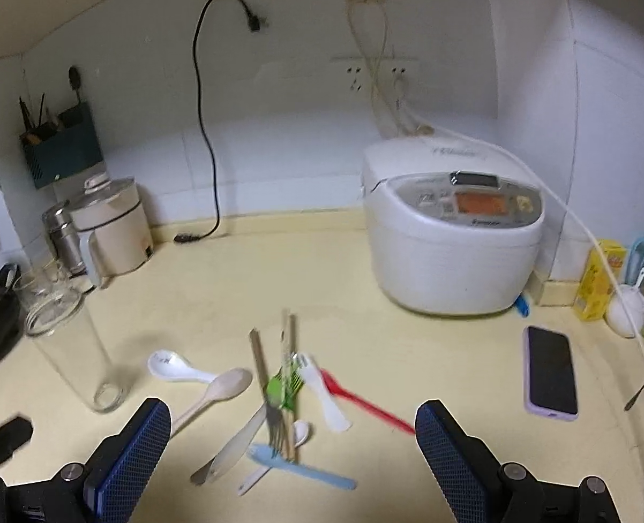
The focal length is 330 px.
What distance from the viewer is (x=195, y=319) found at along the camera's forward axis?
48.6cm

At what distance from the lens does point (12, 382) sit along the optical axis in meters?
0.355

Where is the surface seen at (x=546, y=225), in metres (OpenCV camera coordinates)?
(0.352, -0.071, 0.431)

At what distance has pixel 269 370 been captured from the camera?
38.3 cm

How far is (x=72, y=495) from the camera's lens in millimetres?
47

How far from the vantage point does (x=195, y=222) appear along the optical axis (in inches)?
29.36

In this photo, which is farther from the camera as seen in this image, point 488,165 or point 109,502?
point 488,165

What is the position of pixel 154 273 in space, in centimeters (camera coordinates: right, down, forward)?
(-35.3, 1.7, 63.4)

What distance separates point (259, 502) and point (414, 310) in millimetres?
333

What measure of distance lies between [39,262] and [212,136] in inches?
22.65

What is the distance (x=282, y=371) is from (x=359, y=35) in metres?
0.610

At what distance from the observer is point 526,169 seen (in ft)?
1.332

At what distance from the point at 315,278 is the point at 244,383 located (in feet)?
0.802

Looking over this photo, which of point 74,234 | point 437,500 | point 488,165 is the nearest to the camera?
point 437,500

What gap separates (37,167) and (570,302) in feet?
3.893

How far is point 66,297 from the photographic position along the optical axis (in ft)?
0.958

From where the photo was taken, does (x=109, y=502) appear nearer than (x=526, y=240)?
Yes

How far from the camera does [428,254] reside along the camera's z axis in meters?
0.373

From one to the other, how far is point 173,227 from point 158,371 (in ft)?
1.522

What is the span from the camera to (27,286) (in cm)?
47.7

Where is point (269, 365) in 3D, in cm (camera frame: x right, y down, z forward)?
(-6.4, 12.9, 39.1)

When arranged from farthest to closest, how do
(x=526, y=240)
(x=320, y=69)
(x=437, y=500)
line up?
(x=320, y=69) → (x=526, y=240) → (x=437, y=500)
